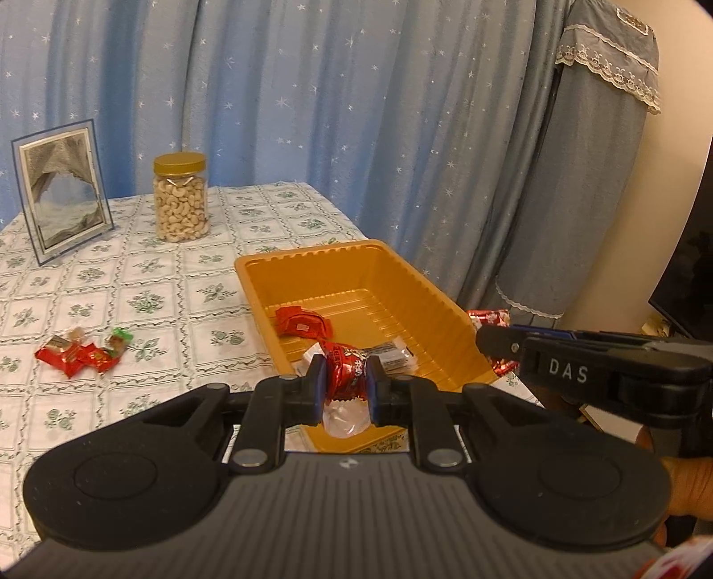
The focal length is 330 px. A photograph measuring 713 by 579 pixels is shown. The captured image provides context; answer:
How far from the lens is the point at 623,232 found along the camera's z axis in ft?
3.440

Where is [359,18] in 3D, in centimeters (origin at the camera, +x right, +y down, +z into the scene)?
(3.4, -73.8, 71.8)

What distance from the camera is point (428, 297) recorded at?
389 mm

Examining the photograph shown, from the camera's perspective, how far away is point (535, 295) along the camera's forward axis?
118.6cm

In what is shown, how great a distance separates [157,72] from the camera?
537 millimetres

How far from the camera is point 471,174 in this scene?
1.187 metres

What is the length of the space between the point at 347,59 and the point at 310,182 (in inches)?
14.93

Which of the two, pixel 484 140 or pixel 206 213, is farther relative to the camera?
pixel 484 140

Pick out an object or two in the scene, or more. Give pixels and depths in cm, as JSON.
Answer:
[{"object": "red candy", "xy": [346, 373], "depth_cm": 14.1}, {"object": "floral tablecloth", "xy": [147, 276], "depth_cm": 42.2}, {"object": "orange tray", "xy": [439, 307], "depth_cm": 37.3}, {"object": "dark bar", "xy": [395, 354], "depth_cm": 34.7}]

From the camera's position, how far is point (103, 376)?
10.74 inches

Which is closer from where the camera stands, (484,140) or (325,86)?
(325,86)

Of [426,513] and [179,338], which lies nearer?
[426,513]

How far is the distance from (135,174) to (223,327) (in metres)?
0.552

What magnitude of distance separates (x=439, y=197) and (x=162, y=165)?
1.038 meters

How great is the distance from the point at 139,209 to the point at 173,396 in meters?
0.505

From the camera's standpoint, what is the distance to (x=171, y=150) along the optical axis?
0.668 meters

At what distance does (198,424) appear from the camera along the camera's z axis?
0.233 feet

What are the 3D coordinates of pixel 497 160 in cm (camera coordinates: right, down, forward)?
(57.2, -46.4, 112.5)
